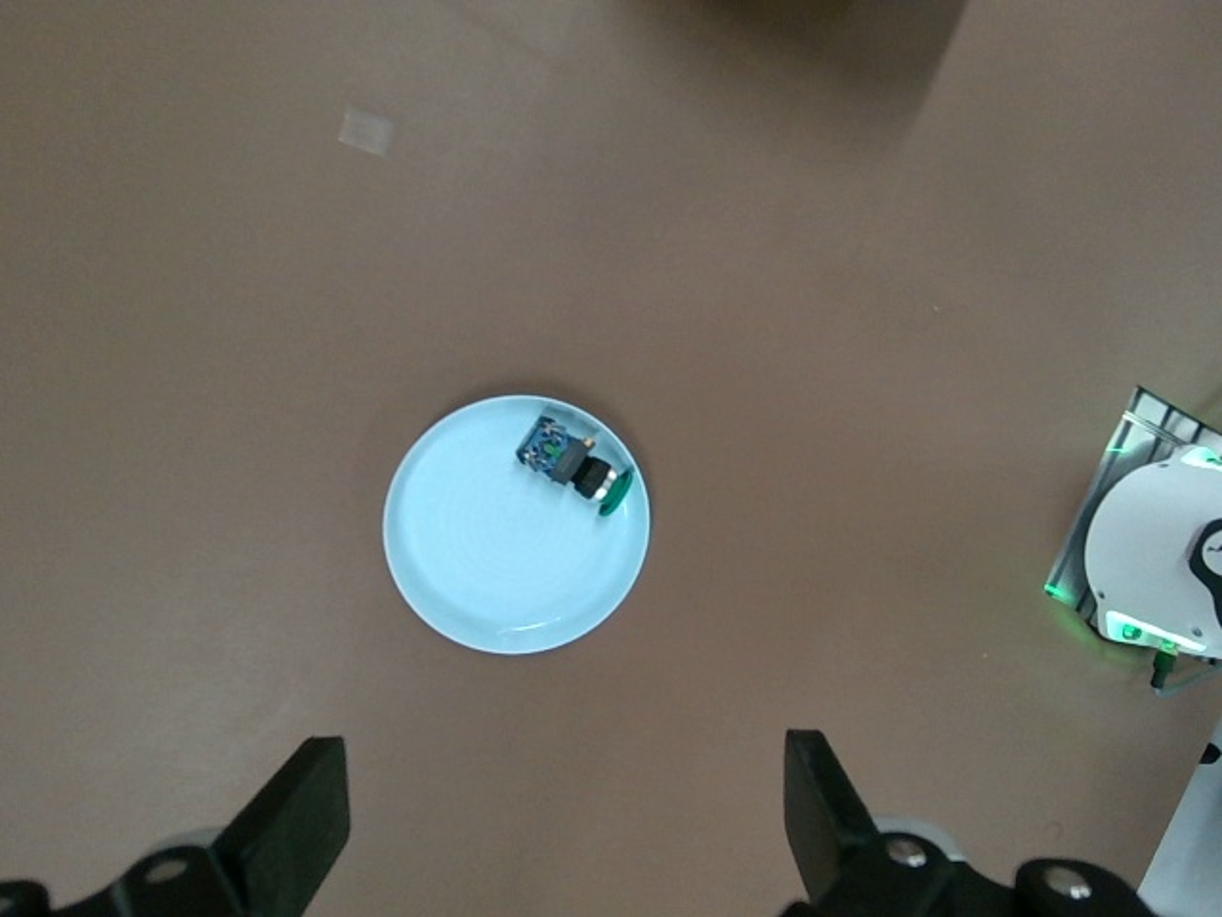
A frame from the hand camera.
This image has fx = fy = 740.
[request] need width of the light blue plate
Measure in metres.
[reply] 0.183 m.
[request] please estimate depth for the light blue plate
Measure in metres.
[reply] 0.529 m.
